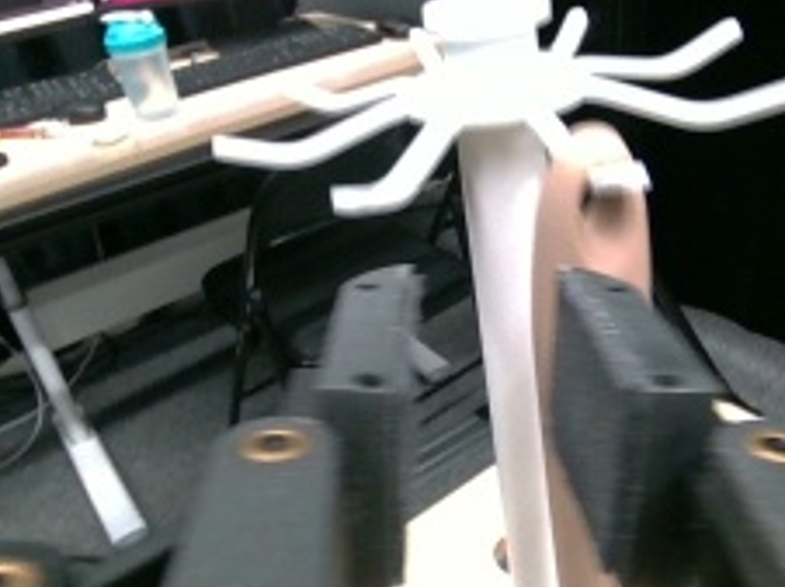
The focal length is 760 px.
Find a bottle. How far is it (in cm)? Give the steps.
Position in the image: (133, 39)
Edge pixels: (129, 13), (150, 118)
Span in the image = sqrt((150 - 129)^2 + (118 - 13)^2) = 107 px
Physical span: about 16.1 cm
Distance = focal length * physical span / span in the image = 760 * 16.1 / 107 = 114.4 cm
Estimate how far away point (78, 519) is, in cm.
153.3
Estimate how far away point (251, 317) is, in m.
1.239
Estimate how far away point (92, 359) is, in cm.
199.6
